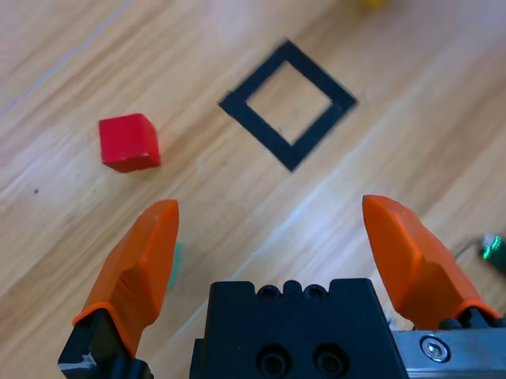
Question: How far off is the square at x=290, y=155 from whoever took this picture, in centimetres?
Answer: approx. 30.5 centimetres

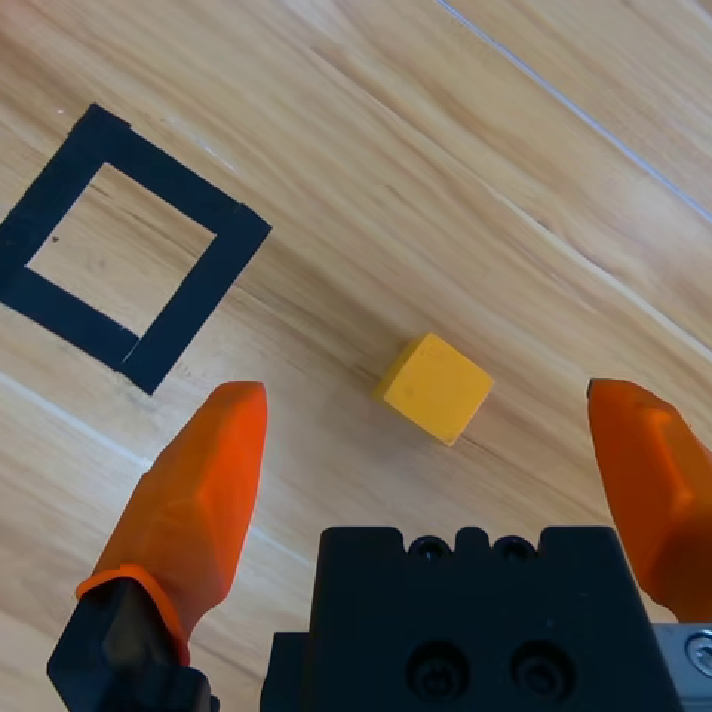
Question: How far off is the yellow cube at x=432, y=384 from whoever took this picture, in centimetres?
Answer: approx. 26.7 centimetres

